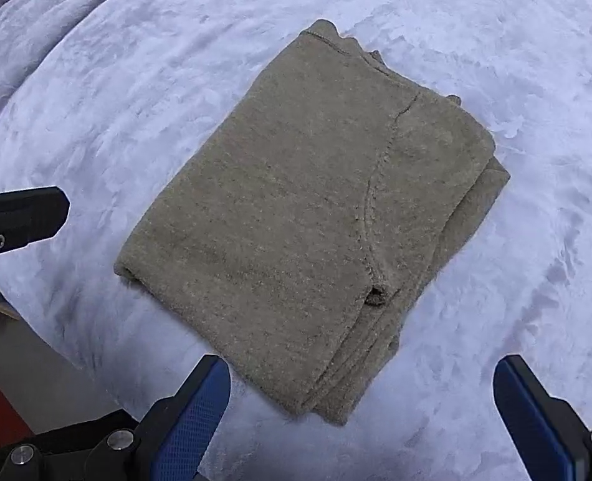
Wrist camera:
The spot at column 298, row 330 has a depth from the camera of 19.0 cm.
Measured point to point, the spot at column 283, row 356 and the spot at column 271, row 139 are 13.2 cm apart.
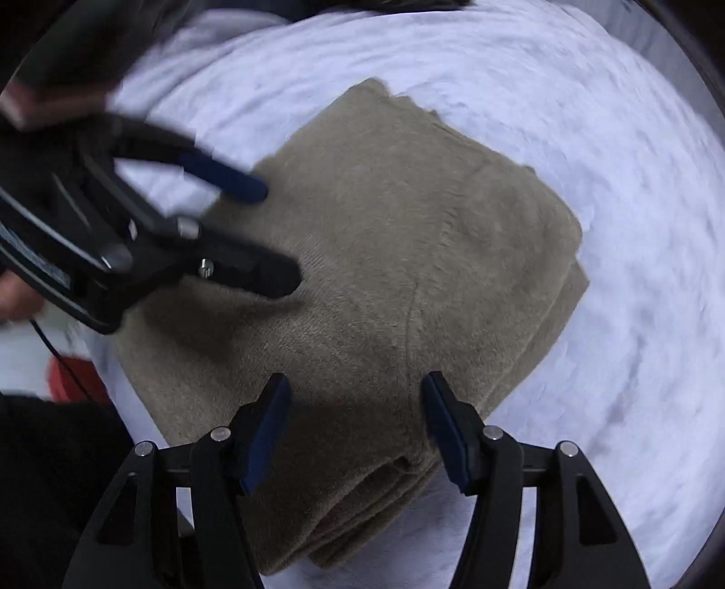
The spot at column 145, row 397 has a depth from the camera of 12.5 cm.
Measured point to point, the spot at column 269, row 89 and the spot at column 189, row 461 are 37.5 cm apart.
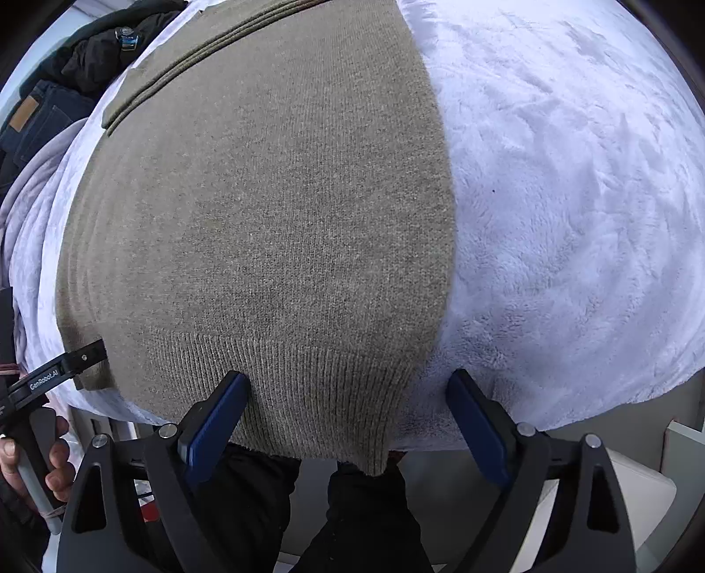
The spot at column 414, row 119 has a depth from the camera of 8.9 cm.
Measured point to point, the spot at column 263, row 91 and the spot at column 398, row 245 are 11.2 cm apart.
